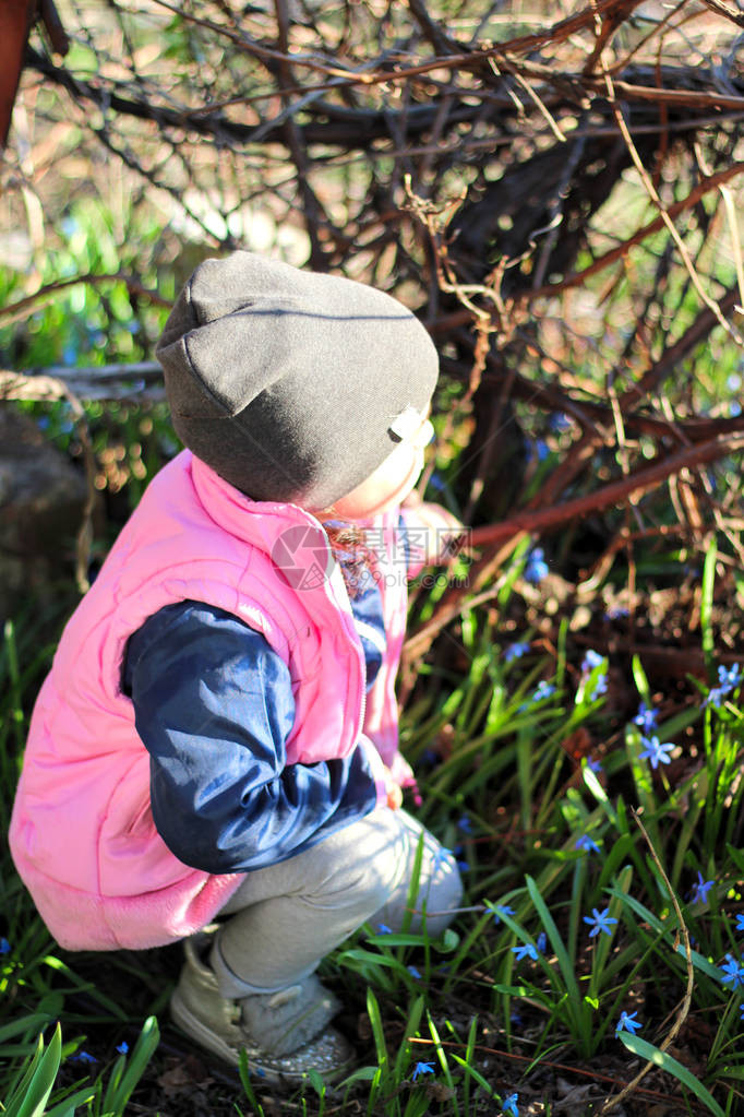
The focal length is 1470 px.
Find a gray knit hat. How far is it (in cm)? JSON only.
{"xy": [292, 376], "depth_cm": 98.9}
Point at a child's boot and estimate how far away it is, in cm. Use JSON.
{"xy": [262, 1019], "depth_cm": 116.0}
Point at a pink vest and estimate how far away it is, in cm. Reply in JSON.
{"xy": [97, 726], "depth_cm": 108.4}
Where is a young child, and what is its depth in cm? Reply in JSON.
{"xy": [250, 672], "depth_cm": 100.4}
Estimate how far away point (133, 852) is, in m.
1.091
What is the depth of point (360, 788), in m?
1.096
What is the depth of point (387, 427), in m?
1.052
